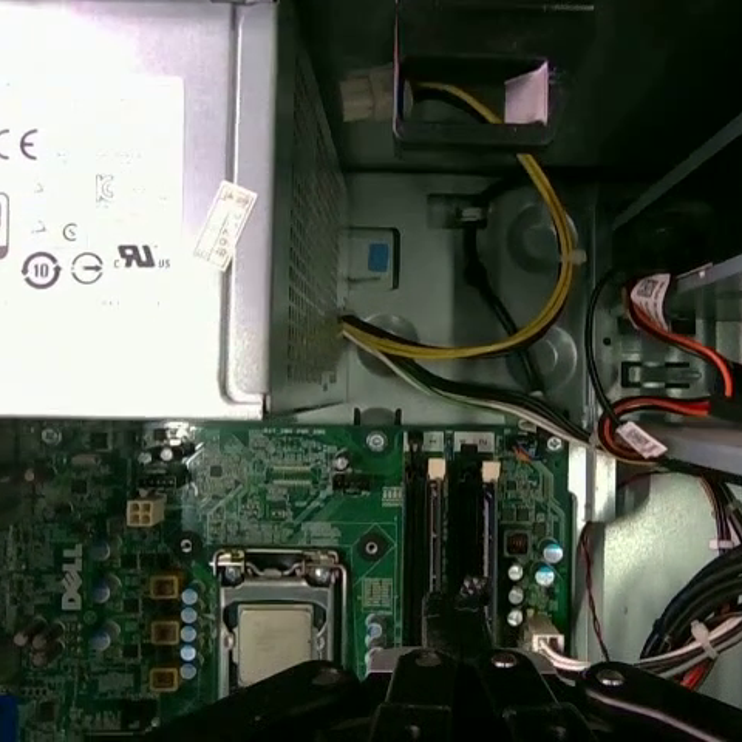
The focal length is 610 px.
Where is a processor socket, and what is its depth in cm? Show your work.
Location: (277, 637)
Edges: (219, 623), (341, 617)
Span in pixels = √((341 - 219)² + (623 - 617)²) = 122 px
Actual span ≈ 4.9 cm
Distance from the camera = focal length × actual span / span in pixels = 610 × 4.9 / 122 = 24.5 cm
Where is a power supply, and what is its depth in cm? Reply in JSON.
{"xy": [79, 203], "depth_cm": 10.9}
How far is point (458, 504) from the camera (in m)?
0.241
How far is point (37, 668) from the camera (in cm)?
24.5
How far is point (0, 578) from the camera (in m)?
0.246
